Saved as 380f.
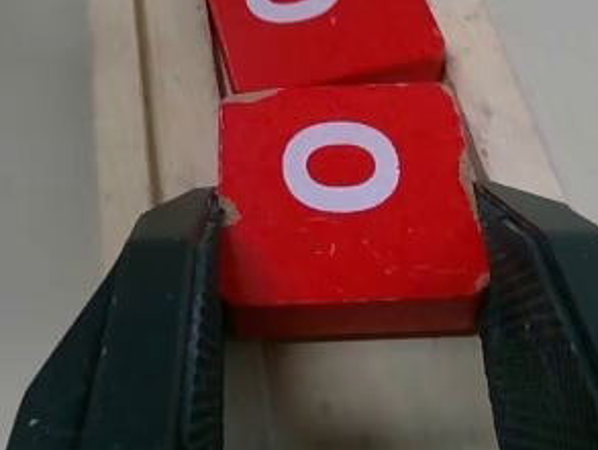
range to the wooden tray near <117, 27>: 126 mm
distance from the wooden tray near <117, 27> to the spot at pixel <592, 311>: 87 mm
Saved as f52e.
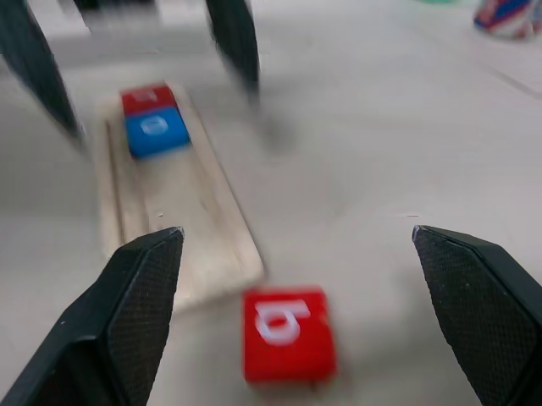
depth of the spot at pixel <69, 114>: 121 mm
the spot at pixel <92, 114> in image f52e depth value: 217 mm
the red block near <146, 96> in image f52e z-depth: 213 mm
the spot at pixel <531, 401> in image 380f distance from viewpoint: 79 mm
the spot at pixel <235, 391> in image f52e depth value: 104 mm
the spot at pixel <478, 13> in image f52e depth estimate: 296 mm
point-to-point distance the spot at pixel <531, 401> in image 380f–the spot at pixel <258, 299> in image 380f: 29 mm
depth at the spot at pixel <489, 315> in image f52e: 67 mm
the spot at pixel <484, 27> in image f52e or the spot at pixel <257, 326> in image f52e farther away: the spot at pixel <484, 27> in image f52e
